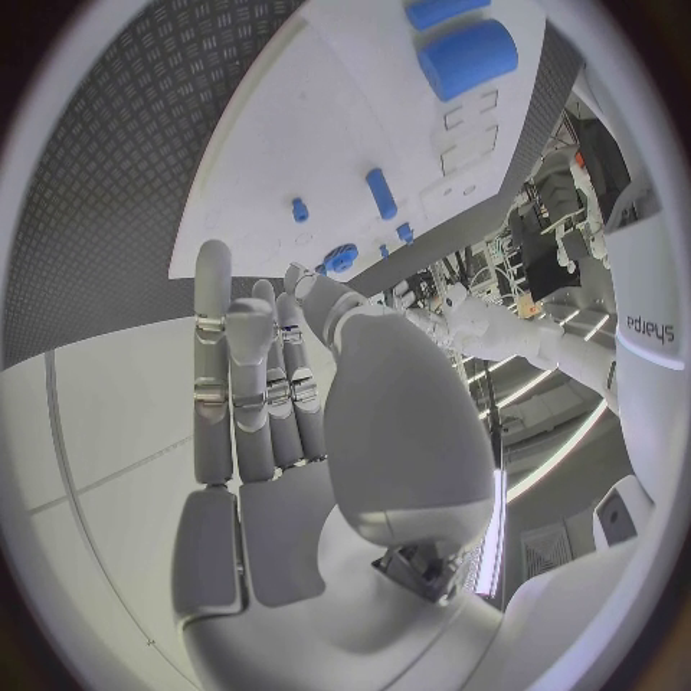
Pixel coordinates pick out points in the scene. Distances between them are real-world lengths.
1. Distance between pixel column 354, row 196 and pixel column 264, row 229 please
9.7 cm
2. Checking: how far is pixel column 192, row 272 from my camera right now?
18.4 cm
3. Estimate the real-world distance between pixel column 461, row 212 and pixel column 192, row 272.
47.9 cm
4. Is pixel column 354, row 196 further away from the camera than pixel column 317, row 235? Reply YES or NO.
NO
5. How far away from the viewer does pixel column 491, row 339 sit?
36.2 cm
